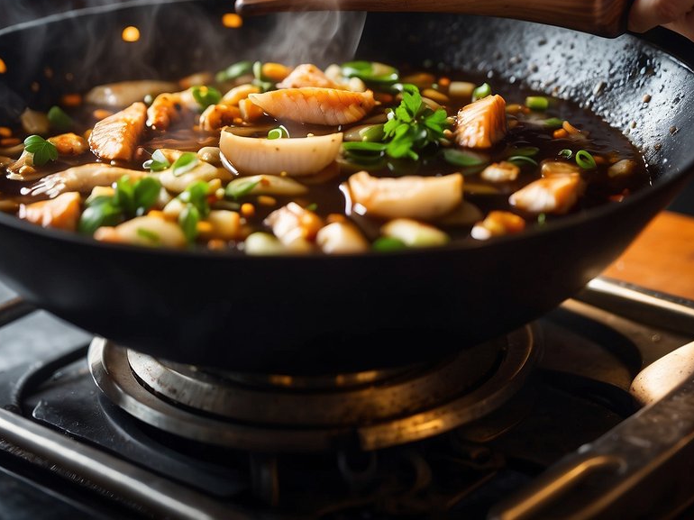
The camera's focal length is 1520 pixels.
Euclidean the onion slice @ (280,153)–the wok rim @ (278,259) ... 6.3 in
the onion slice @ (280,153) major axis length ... 2.2 in
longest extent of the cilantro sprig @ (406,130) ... 2.0 in
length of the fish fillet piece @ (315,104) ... 2.6 in
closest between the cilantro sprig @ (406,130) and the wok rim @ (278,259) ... the wok rim
